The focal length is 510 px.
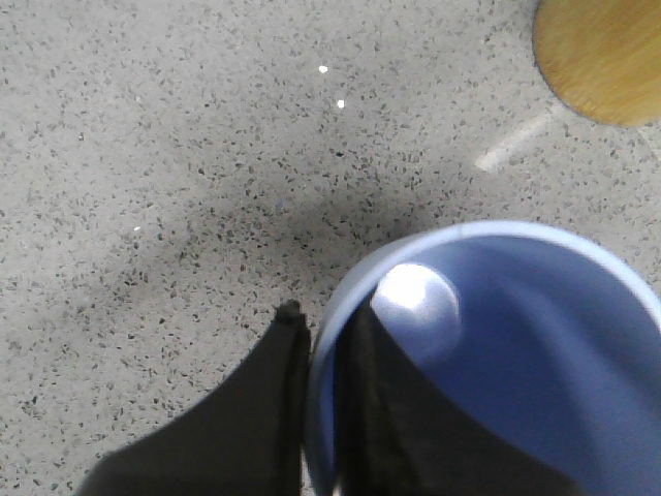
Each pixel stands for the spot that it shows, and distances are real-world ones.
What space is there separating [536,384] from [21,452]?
20.1 centimetres

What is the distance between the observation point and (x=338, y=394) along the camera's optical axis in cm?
10.8

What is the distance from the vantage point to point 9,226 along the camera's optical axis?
0.22m

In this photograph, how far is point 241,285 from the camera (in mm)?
219

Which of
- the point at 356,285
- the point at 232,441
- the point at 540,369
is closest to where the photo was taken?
the point at 232,441

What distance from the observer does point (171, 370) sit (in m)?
0.21

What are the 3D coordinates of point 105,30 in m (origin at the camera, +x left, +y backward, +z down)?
(0.101, -0.230, -0.087)

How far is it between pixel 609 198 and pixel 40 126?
10.02 inches

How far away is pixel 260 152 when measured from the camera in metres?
0.23

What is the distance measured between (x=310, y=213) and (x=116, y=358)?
4.00 inches

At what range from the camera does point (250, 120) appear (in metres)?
0.23

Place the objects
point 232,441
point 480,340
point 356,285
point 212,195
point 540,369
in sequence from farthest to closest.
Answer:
1. point 212,195
2. point 480,340
3. point 540,369
4. point 356,285
5. point 232,441

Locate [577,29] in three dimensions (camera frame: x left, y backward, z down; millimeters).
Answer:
(-99, -206, -79)

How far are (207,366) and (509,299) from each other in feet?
0.42

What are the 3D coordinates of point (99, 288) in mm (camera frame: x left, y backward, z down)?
(98, -217, 27)

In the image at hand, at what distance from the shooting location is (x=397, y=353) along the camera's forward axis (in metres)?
0.10

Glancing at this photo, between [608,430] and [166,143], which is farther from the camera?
[166,143]

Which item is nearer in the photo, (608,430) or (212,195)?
(608,430)

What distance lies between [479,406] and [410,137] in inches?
4.68

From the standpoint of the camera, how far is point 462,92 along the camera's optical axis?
0.765ft

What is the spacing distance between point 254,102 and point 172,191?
5.4 cm

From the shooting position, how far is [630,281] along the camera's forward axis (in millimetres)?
110
